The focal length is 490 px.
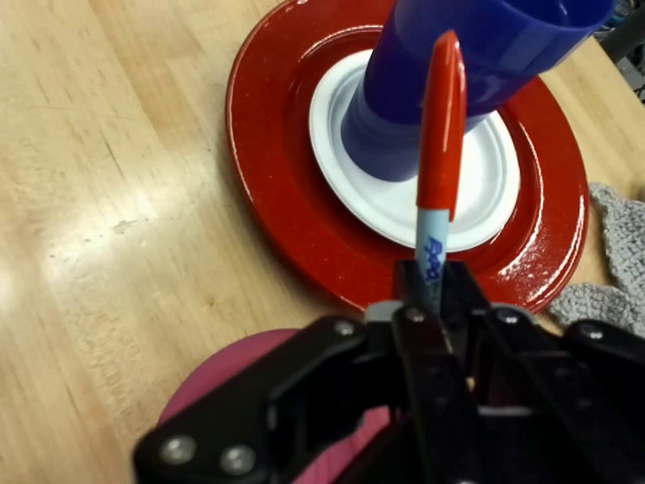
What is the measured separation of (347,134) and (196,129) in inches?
3.61

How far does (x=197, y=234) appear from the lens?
27.5 cm

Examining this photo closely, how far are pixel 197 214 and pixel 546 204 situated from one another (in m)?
0.231

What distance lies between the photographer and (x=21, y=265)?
243mm

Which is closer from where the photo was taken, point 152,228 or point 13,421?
point 13,421

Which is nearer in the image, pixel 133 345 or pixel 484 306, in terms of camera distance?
pixel 484 306

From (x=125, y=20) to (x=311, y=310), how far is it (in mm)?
214

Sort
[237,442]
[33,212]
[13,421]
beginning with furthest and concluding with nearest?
[33,212] → [13,421] → [237,442]

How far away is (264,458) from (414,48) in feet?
0.651

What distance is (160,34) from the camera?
31.6 cm

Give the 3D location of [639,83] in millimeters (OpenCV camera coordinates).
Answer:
(1092, -545, 1645)

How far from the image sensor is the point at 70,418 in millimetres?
225

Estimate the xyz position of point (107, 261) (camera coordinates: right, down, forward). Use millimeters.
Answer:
(-109, 10, 256)

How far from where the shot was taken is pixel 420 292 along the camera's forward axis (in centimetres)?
14.2

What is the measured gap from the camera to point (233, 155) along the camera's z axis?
275mm

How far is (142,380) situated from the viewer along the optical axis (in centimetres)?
24.0

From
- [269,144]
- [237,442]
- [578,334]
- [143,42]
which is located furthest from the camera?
[143,42]

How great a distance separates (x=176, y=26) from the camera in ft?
1.057

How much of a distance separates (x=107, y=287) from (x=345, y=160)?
155 millimetres

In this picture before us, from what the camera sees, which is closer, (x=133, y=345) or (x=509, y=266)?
(x=133, y=345)

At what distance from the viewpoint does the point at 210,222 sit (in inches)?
11.04

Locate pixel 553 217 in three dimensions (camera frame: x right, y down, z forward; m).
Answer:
(0.158, -0.017, 0.329)

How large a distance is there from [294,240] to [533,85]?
23.9cm
